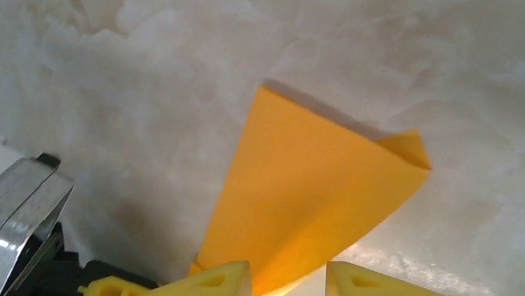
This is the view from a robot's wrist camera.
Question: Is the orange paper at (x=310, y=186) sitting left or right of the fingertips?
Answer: right

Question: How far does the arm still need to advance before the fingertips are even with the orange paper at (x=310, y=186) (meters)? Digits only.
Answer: 0.079

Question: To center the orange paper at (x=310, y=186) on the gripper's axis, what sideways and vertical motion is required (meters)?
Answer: right: 0.010 / down: 0.026

